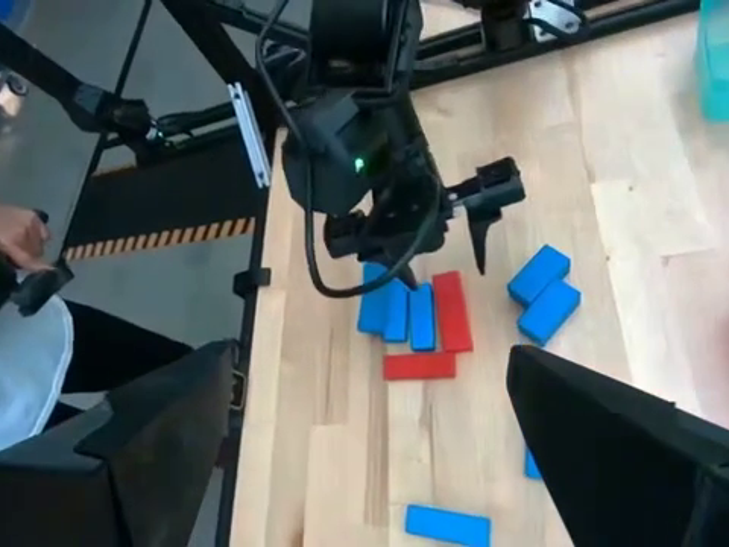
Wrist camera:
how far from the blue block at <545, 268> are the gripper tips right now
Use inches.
Approximately 17.2 inches

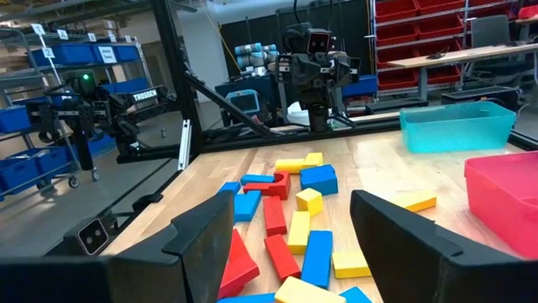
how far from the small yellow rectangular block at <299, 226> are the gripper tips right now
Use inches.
Approximately 11.0 inches

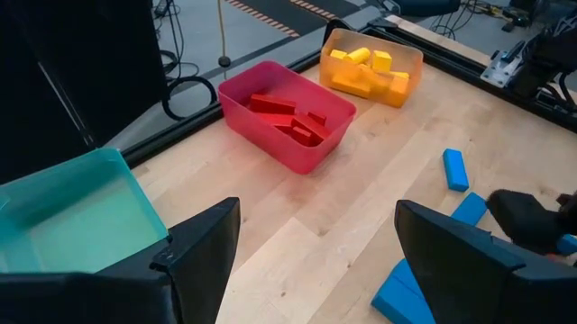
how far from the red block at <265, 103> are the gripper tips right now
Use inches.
Approximately 15.8 inches

